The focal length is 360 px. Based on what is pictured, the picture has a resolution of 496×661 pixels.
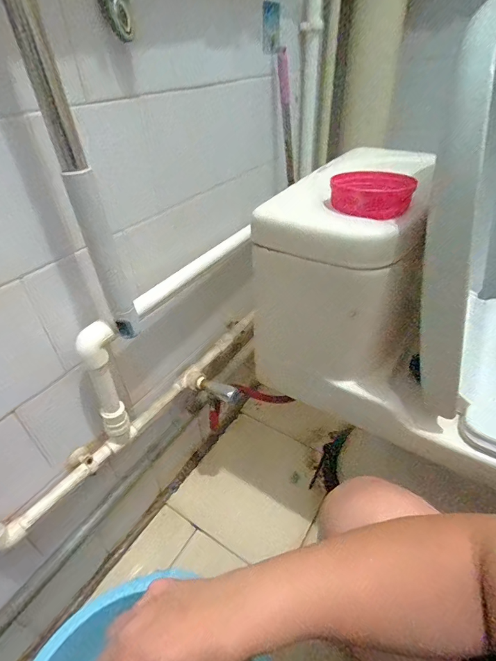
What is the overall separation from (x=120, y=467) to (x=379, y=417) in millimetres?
459

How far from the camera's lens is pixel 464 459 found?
44.3 cm

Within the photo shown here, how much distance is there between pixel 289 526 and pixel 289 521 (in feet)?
0.040

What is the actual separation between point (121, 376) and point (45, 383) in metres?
0.146

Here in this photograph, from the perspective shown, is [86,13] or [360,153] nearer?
[86,13]

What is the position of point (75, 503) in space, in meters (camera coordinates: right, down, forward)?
(-0.283, 0.285, 0.593)

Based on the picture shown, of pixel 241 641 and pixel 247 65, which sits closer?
pixel 241 641

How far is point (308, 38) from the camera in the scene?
734 mm

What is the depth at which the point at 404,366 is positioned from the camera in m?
0.459

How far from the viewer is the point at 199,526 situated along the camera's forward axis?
0.769 m

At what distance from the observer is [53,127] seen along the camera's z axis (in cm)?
32.7

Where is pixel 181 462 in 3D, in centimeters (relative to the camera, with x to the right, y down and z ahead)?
(-15.8, 31.1, 85.0)

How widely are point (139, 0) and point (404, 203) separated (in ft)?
1.356

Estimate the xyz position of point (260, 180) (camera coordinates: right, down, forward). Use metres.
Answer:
(0.028, -0.340, 0.815)

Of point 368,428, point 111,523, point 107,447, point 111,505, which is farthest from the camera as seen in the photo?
point 111,523

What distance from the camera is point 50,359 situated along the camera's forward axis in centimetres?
47.3

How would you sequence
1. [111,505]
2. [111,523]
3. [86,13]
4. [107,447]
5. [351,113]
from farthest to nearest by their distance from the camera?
[351,113]
[111,523]
[111,505]
[107,447]
[86,13]

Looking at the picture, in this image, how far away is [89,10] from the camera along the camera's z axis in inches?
15.16

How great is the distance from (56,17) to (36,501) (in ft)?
1.925

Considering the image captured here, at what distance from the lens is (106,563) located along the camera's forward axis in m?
0.712

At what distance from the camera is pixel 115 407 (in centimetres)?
53.7

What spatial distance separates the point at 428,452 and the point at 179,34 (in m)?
0.697

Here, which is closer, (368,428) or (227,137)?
(368,428)
